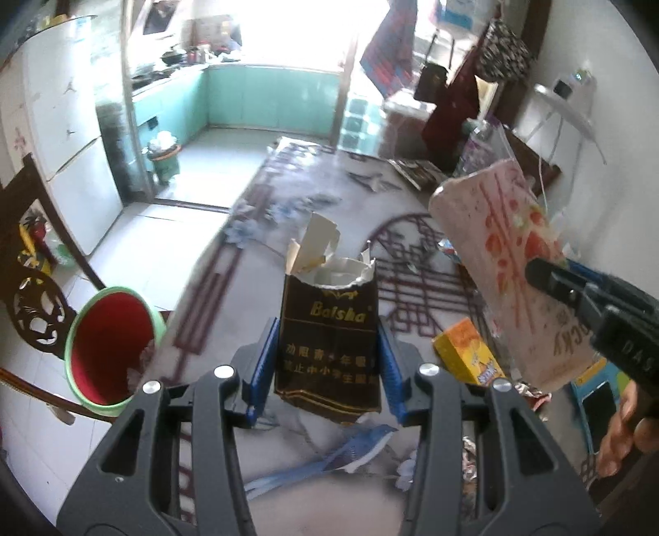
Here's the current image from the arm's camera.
> Depth to the point at (481, 371), please.
A: 10.4 inches
B: 5.6 inches
A
> Report the depth value at the brown cigarette pack located at (330, 342).
A: 1.5 inches
B: 2.4 inches
C: 4.1 inches
D: 0.9 inches
C
> Guess how far the table located at (255, 231) is from the lens.
A: 10.1 inches
B: 16.2 inches
B
